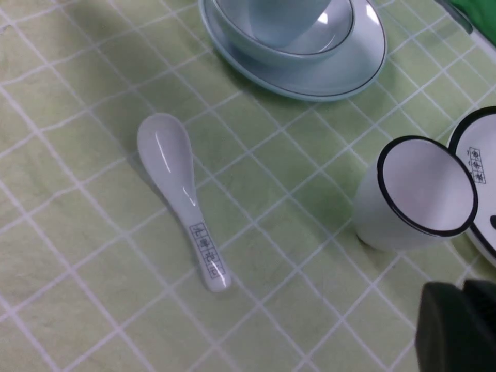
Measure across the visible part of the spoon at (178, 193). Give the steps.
Physical span ≈ 13.3 cm
Endpoints: (154, 114), (206, 285)
Span in pixels = √((206 - 154)² + (285 - 114)²) = 179 px
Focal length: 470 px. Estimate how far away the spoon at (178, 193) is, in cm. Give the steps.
Depth = focal length × physical span / span in pixels = 470 × 13.3 / 179 = 34.9 cm
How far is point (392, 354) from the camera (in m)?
0.348
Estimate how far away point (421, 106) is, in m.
0.478
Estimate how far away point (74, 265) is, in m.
0.316
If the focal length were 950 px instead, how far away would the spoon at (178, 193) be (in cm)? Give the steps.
Depth = focal length × physical span / span in pixels = 950 × 13.3 / 179 = 70.6 cm
